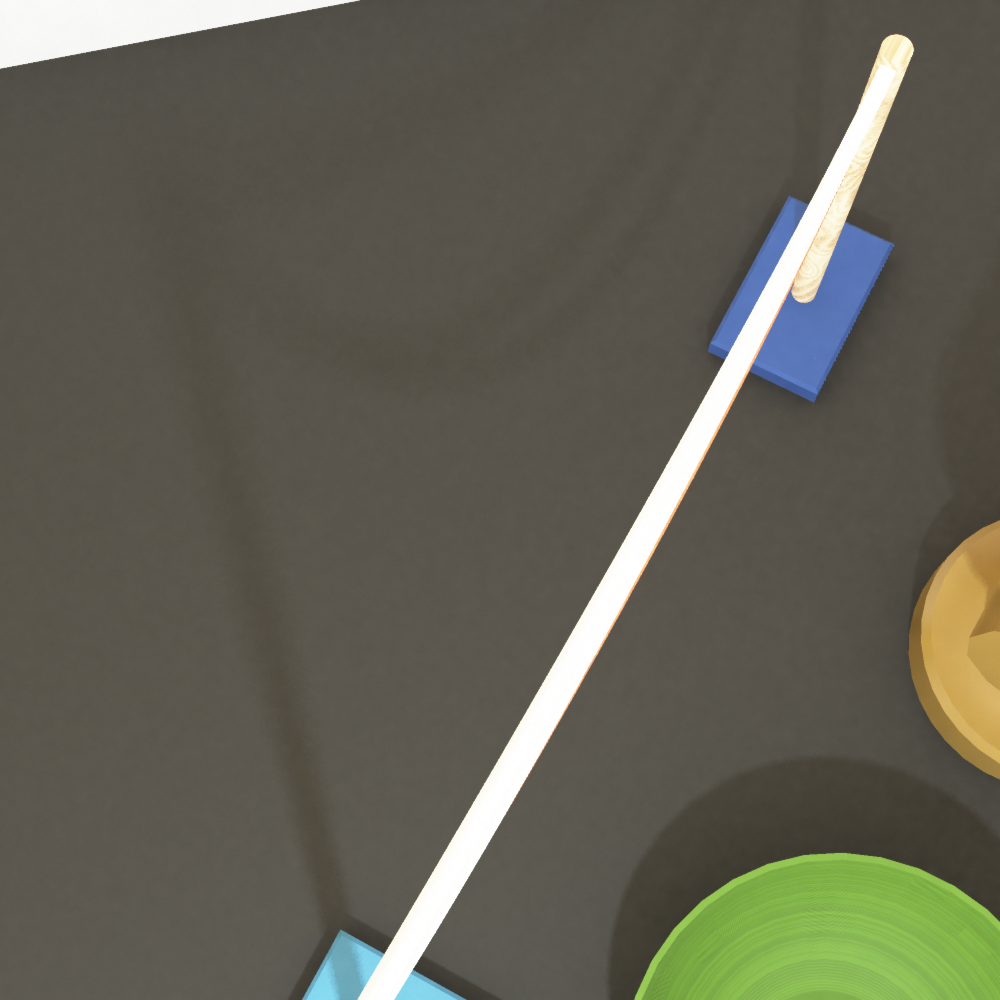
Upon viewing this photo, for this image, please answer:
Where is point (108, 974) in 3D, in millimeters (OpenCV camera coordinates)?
(-185, 224, 805)

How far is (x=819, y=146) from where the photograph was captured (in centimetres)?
93.6

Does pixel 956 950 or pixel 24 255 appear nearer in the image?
pixel 956 950

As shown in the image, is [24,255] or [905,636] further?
[24,255]

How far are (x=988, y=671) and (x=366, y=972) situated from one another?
0.313m

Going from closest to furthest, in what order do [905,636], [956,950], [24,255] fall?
[956,950] → [905,636] → [24,255]

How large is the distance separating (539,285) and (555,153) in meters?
0.080

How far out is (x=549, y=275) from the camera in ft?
2.998

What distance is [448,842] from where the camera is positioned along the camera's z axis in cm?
82.3

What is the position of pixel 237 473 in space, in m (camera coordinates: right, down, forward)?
(-0.135, -0.014, 0.881)

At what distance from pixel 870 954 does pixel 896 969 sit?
0.013 m

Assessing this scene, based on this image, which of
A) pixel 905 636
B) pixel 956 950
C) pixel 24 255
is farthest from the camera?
pixel 24 255

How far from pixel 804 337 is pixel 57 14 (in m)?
0.436

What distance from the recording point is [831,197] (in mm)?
680

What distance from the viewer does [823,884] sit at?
2.561 ft

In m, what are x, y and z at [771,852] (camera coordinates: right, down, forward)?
(0.130, 0.169, 0.820)

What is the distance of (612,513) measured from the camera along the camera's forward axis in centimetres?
87.3

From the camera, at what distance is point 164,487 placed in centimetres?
87.9

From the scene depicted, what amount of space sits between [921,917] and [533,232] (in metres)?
0.403

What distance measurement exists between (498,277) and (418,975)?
0.363 metres

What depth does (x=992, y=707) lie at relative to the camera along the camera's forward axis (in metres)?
0.806

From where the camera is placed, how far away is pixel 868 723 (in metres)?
0.839
